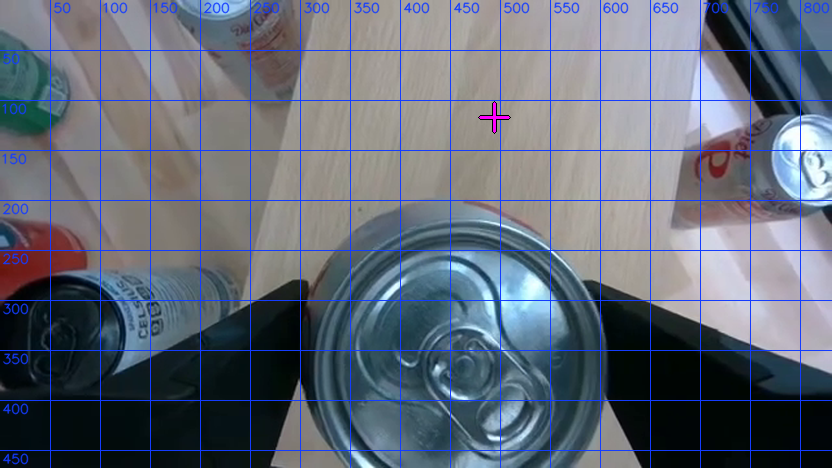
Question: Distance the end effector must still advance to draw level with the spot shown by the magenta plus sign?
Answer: ~11.8 centimetres.

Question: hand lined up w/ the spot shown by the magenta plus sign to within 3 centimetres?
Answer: No.

